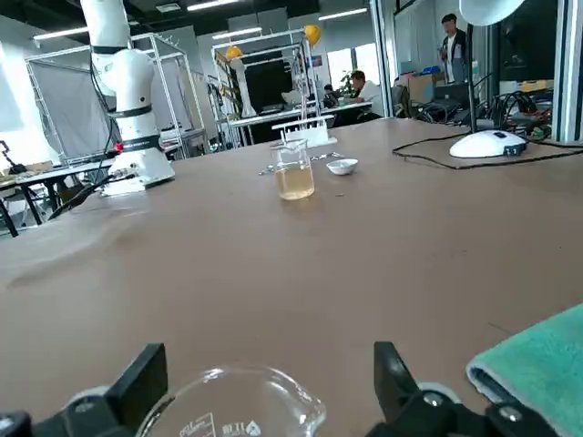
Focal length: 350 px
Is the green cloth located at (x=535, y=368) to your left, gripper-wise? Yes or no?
no
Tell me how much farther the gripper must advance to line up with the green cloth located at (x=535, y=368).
about 34 millimeters
